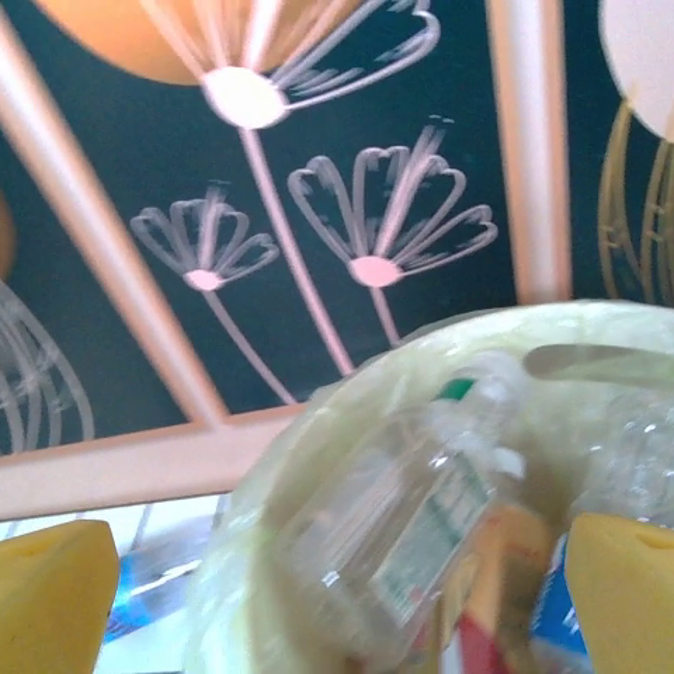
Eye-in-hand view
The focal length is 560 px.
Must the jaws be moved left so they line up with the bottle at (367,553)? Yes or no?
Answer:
no
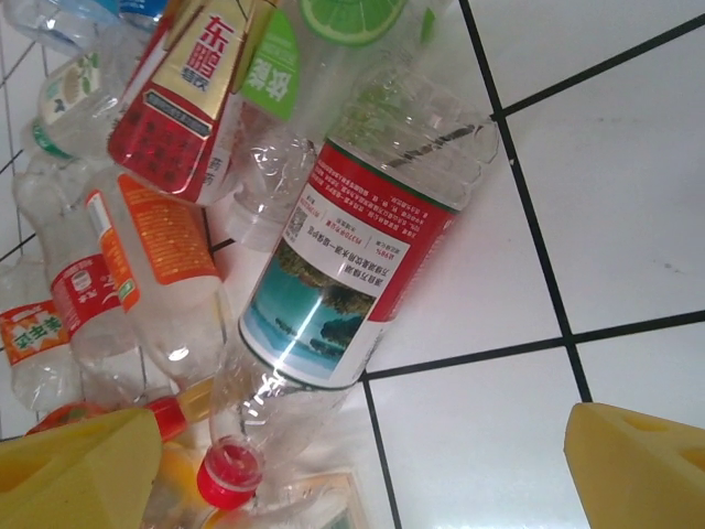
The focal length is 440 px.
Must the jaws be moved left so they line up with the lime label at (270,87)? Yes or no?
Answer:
yes
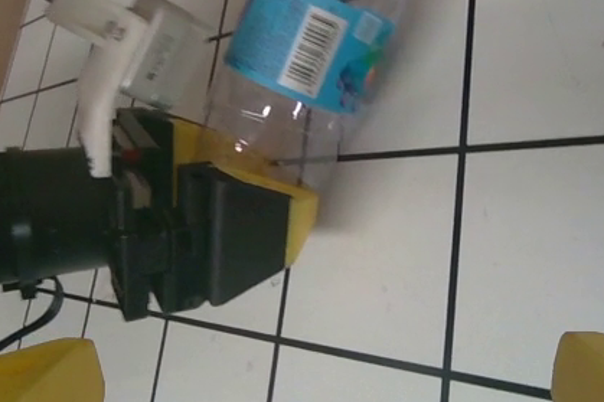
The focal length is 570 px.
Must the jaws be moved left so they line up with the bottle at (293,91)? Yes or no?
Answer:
yes
